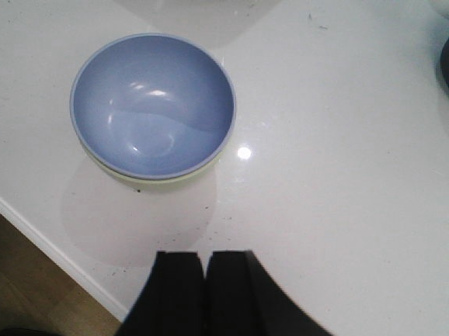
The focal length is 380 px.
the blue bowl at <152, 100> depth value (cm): 37.1
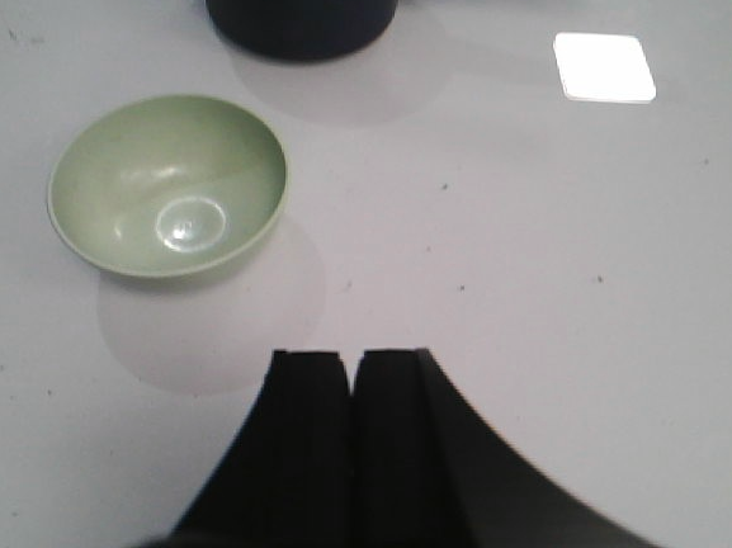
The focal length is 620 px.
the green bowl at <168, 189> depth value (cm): 42.7
